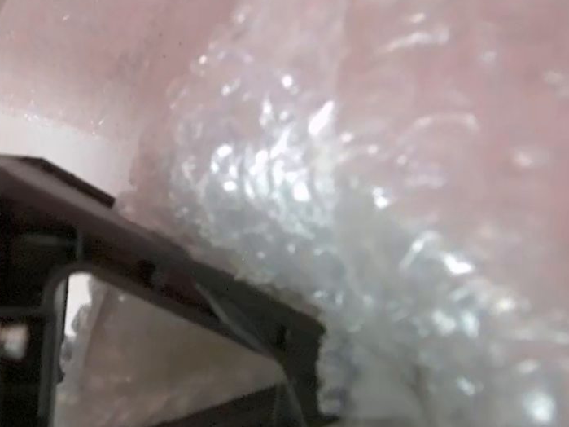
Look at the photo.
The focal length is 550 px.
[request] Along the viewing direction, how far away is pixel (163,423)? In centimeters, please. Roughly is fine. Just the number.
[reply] 9
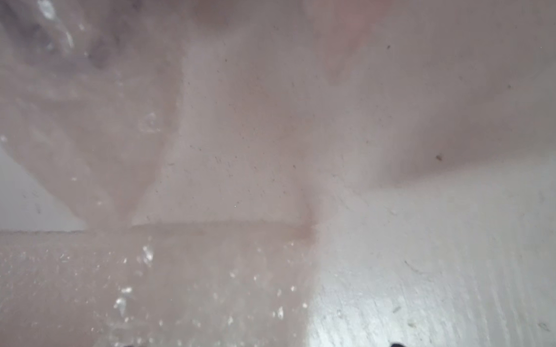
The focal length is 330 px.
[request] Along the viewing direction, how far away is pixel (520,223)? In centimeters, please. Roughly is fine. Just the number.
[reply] 13
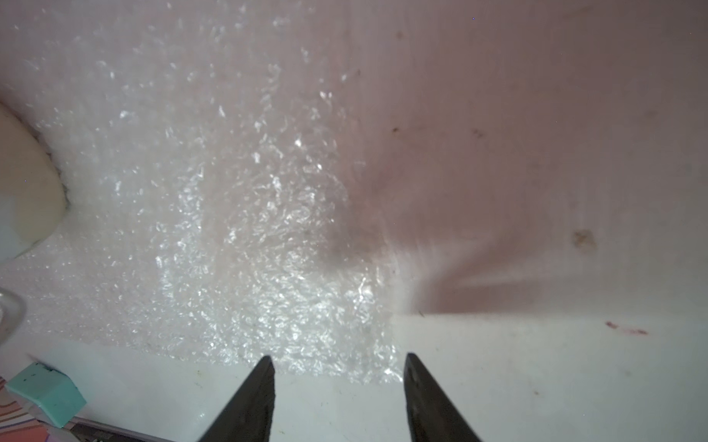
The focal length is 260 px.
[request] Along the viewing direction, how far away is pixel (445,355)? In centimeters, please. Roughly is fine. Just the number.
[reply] 12
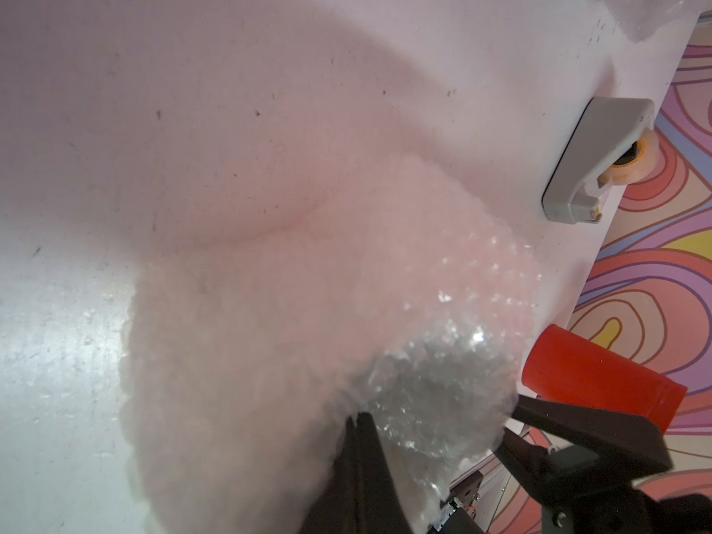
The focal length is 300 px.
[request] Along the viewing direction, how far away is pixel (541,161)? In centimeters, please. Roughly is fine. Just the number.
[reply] 28
